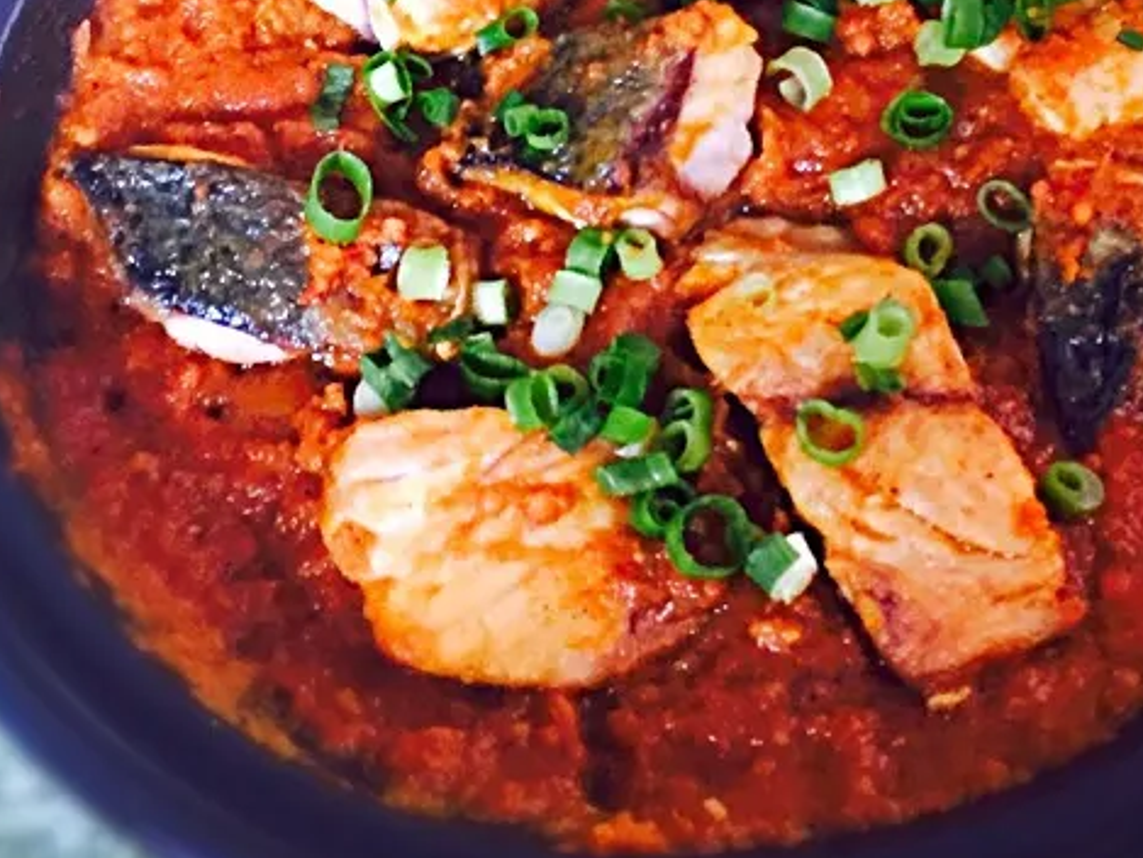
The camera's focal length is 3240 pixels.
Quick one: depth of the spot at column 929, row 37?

Approximately 52.1 centimetres

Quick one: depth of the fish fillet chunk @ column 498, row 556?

Approximately 46.4 centimetres

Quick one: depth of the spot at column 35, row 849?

Approximately 45.9 centimetres

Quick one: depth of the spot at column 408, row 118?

Approximately 51.7 centimetres

